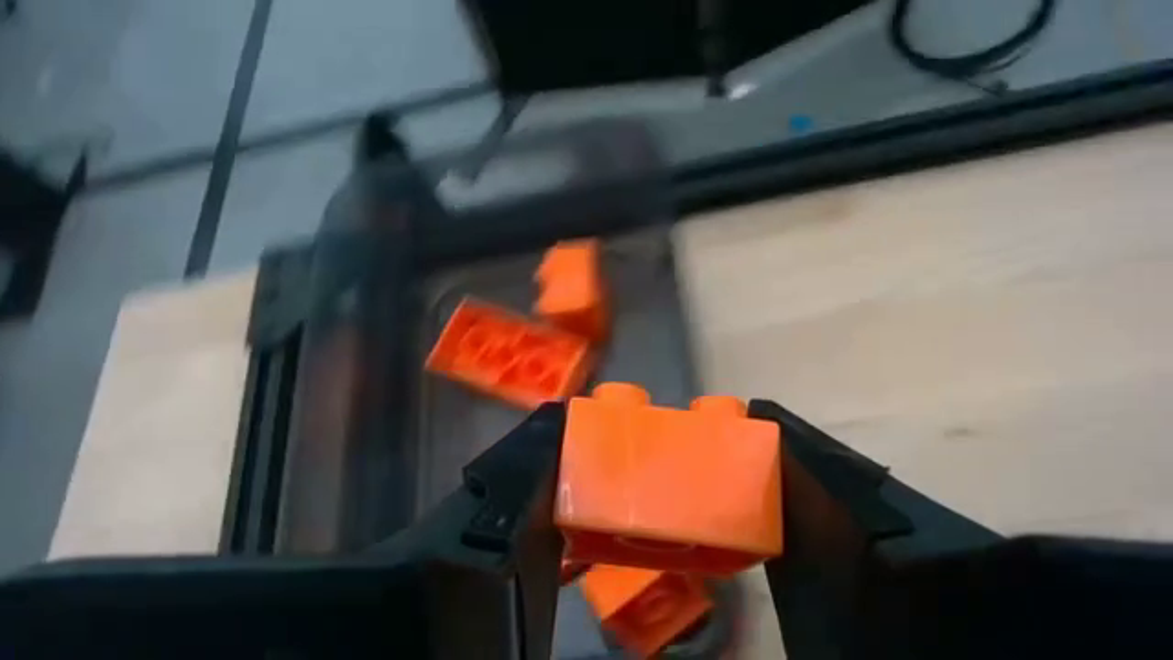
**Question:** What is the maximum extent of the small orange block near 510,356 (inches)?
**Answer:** 2.6in

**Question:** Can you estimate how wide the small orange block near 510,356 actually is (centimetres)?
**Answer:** 3.6cm

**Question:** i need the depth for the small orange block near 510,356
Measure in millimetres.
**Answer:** 263mm

